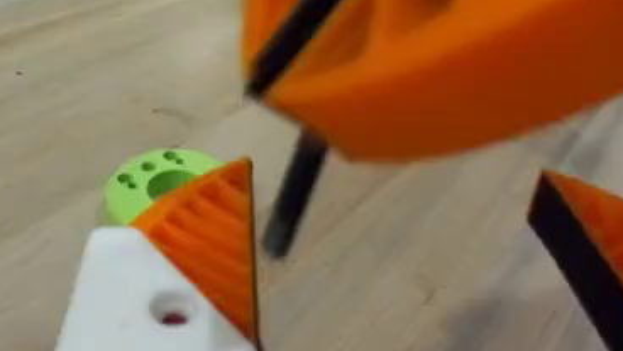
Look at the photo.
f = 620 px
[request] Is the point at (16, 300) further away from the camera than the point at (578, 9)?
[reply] yep
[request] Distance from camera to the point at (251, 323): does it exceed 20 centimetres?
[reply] nope
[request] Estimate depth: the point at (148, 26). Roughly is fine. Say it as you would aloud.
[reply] sixty centimetres
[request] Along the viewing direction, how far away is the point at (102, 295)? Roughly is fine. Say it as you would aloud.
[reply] ten centimetres
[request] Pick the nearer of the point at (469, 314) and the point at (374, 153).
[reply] the point at (374, 153)
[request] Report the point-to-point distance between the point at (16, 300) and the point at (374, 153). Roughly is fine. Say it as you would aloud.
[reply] thirty centimetres
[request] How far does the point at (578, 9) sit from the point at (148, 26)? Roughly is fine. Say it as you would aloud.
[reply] fifty-eight centimetres
